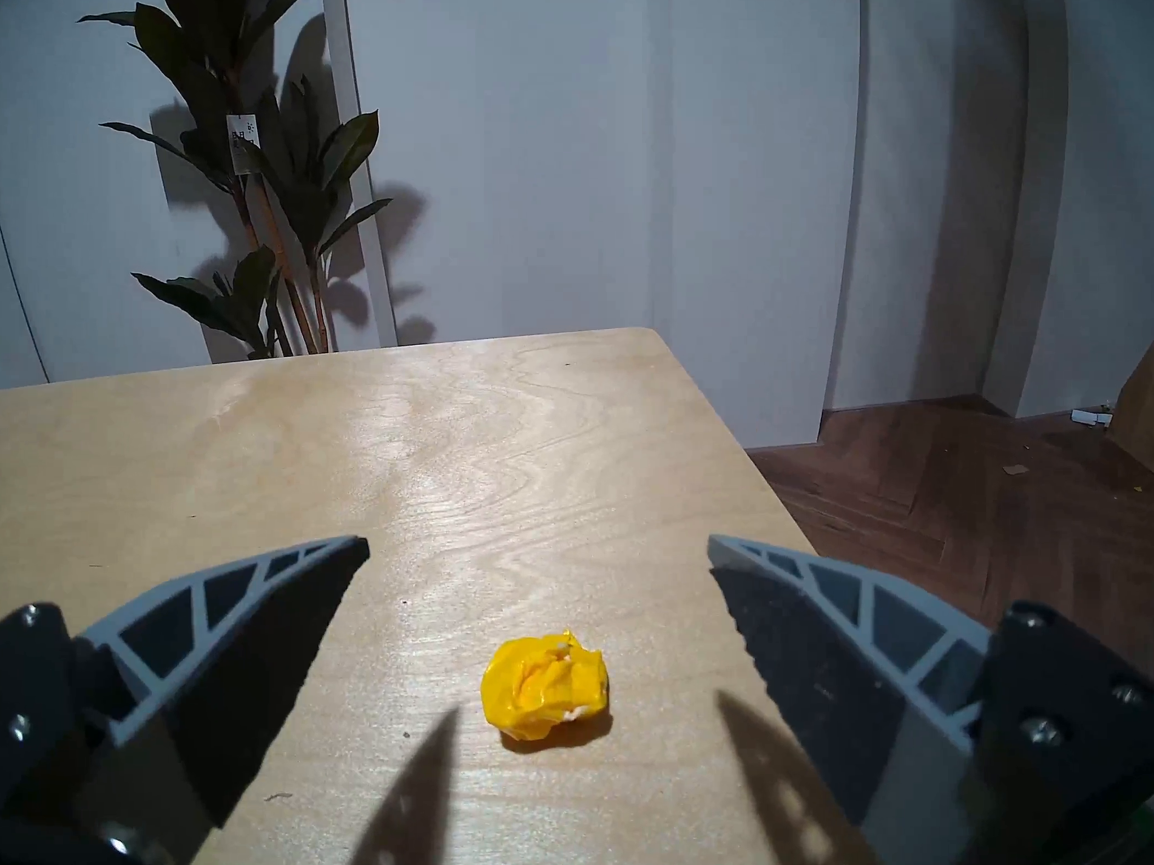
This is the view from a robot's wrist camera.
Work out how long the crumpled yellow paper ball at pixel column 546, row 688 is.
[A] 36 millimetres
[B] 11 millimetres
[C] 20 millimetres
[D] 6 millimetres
A
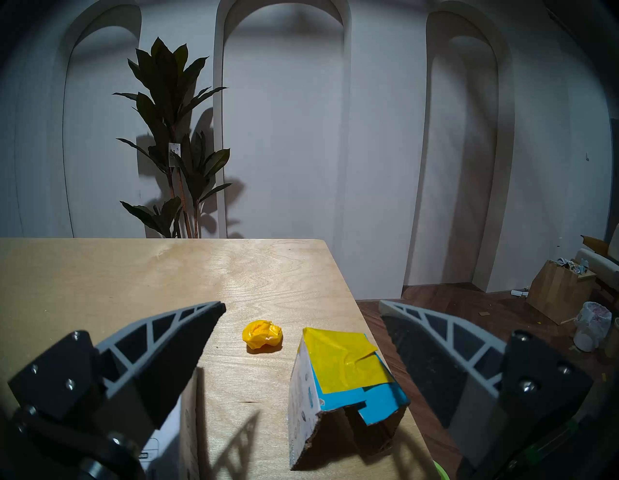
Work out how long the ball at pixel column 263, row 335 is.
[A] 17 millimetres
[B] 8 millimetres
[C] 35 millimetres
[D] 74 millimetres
C
